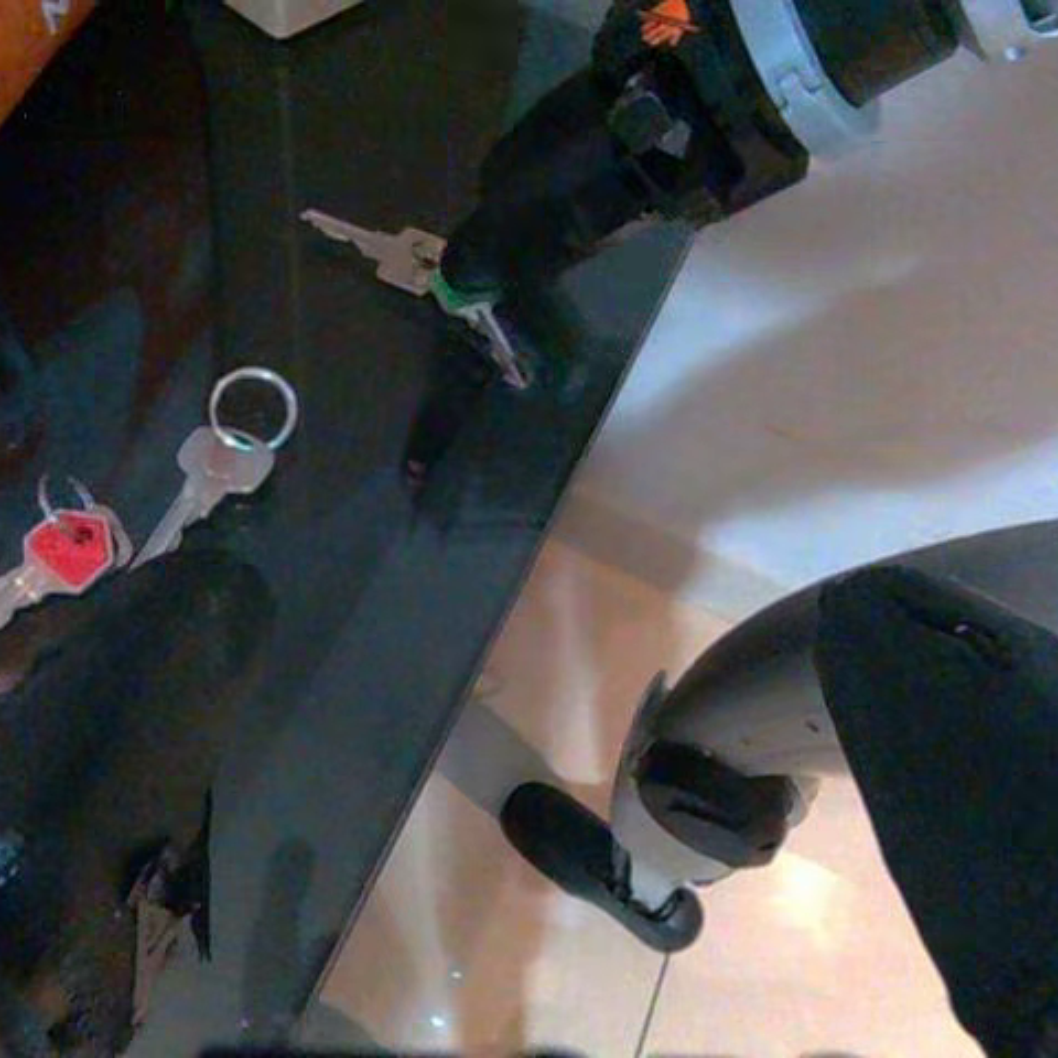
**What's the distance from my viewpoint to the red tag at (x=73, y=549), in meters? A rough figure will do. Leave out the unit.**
0.22

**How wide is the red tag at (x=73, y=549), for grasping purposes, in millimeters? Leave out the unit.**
18

